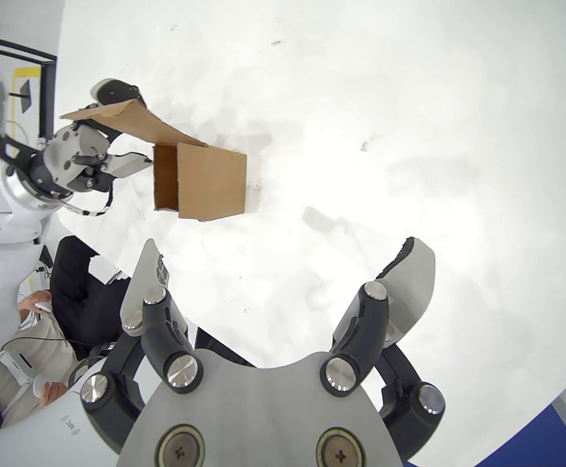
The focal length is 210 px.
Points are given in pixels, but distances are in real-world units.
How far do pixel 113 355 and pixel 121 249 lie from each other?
18.25 inches

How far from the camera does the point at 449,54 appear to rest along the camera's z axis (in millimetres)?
168

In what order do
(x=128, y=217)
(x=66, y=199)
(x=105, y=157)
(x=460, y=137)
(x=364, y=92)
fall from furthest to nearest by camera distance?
(x=128, y=217)
(x=66, y=199)
(x=105, y=157)
(x=364, y=92)
(x=460, y=137)

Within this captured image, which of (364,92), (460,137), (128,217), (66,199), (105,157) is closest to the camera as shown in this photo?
(460,137)

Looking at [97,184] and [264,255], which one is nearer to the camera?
[97,184]

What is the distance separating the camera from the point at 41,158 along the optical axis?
0.768 feet

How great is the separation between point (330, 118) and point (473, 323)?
0.266 m

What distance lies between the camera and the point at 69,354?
0.890m

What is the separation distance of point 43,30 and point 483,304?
3.228 meters

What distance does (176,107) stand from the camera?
32.1cm

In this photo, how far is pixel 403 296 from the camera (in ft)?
0.255

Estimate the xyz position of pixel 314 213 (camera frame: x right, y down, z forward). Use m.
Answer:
(0.059, -0.020, 0.258)

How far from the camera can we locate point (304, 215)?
0.265m

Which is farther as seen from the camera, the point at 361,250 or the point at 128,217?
the point at 128,217

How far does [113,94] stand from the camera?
23.9 centimetres

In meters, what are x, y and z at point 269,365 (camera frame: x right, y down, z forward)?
(0.007, 0.216, 0.336)

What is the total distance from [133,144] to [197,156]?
24.7cm

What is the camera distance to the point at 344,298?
260mm

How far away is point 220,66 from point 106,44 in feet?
0.904

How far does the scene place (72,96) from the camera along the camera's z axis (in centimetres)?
44.3

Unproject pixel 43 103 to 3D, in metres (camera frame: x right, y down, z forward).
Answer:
(-1.272, -0.739, 1.151)

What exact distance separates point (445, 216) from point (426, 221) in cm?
1.8

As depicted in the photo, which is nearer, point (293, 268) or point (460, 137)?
point (460, 137)
